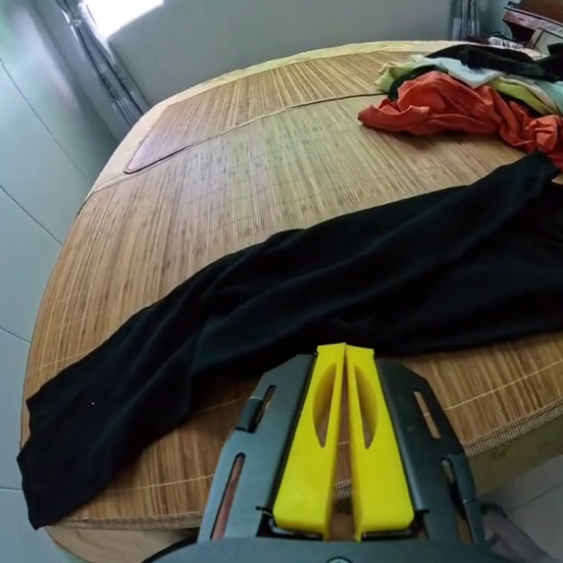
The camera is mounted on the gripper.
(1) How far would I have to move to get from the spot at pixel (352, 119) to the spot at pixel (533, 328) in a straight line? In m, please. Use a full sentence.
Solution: The spot at pixel (352, 119) and the spot at pixel (533, 328) are 0.565 metres apart.
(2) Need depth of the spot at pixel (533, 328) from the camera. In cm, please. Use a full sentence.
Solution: Looking through the camera, the spot at pixel (533, 328) is about 21.0 centimetres away.
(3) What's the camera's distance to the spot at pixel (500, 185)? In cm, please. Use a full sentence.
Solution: The spot at pixel (500, 185) has a depth from the camera of 31.5 centimetres.
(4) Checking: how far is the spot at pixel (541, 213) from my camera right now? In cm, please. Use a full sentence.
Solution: The z-distance from the camera to the spot at pixel (541, 213) is 28.4 centimetres.
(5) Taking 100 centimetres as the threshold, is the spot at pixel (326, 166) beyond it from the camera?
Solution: no
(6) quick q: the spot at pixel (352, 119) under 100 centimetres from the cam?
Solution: yes
